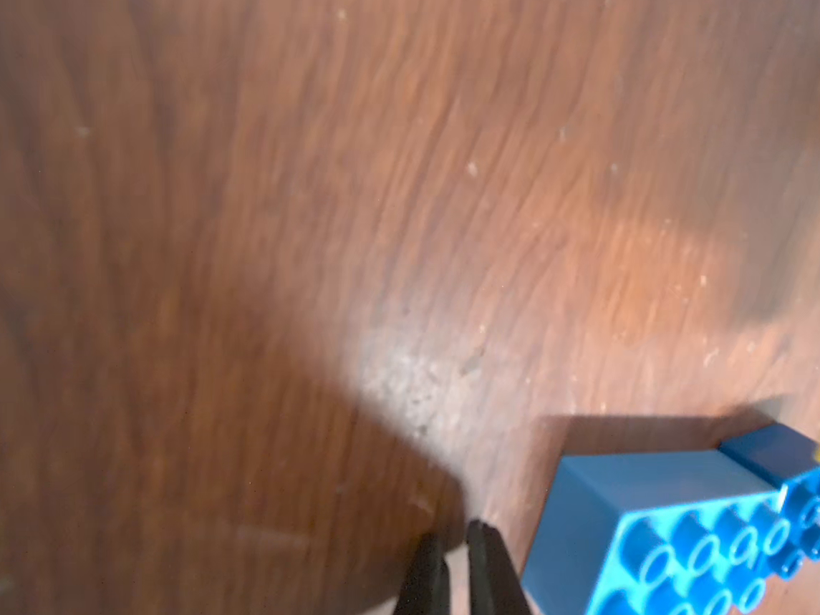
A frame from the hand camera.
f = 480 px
Query: In this image, how far are the gripper's fingertips from the longer blue brick at pixel (657, 543), in metres? Tell me briefly.
Result: I'd put it at 0.037 metres.
